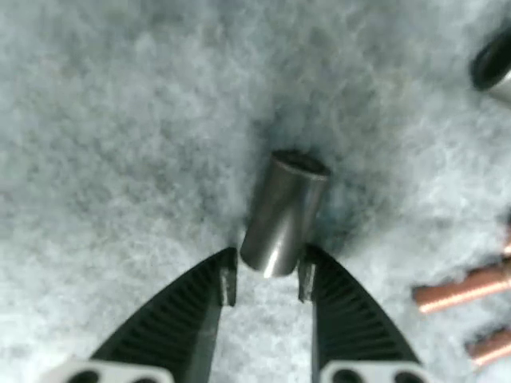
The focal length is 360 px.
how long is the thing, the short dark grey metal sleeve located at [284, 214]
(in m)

0.037 metres

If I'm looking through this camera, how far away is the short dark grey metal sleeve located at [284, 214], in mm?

100 millimetres

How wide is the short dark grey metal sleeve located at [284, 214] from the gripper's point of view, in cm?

1.8 centimetres

